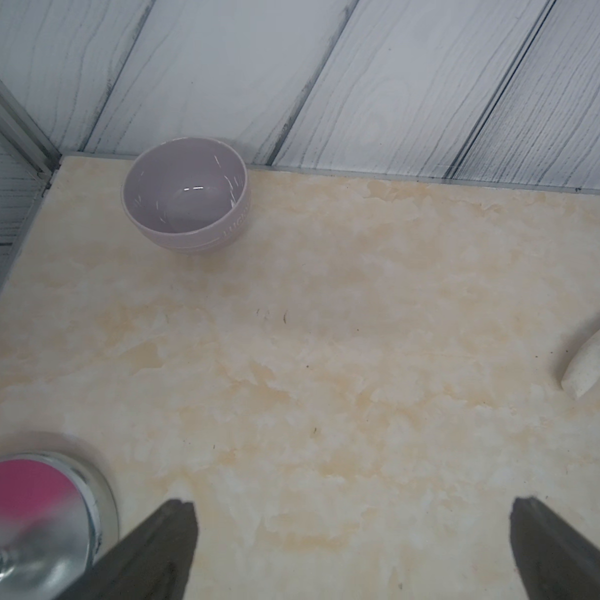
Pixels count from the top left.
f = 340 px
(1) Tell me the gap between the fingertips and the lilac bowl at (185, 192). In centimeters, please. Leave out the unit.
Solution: 34.6
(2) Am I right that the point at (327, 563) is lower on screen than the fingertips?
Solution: yes
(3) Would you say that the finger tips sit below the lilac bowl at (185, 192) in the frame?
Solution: yes
